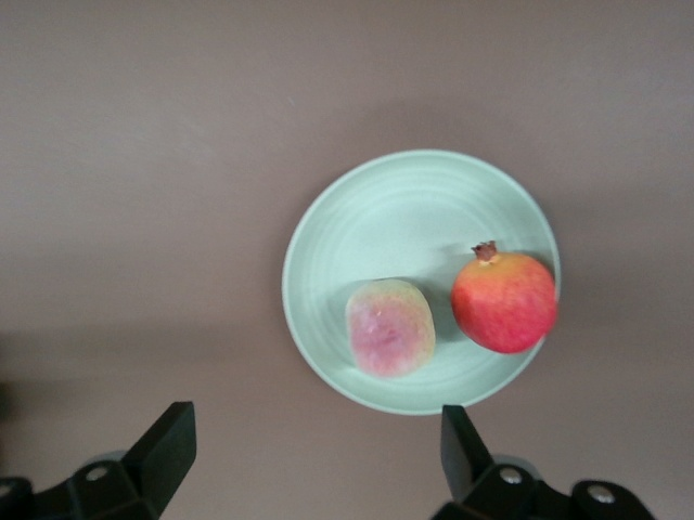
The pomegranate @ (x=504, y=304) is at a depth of 11.6 inches.
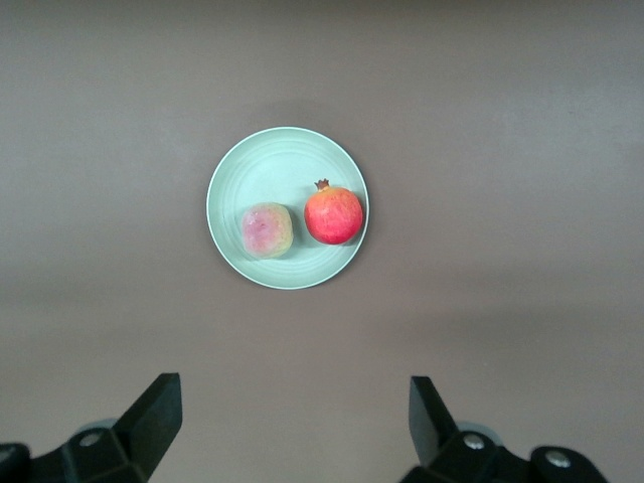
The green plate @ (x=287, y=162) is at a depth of 21.8 inches.
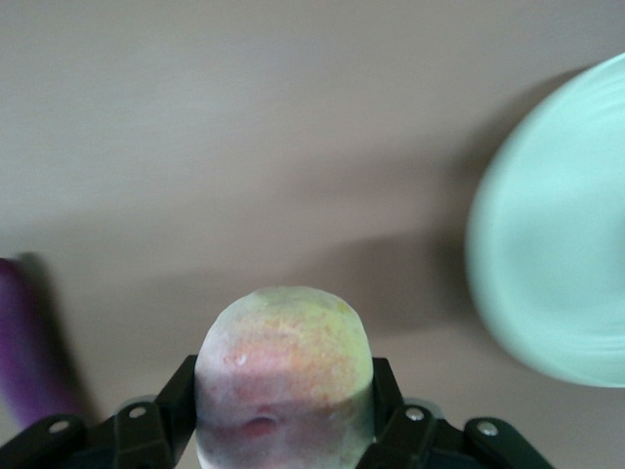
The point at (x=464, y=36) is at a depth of 9.2 inches.
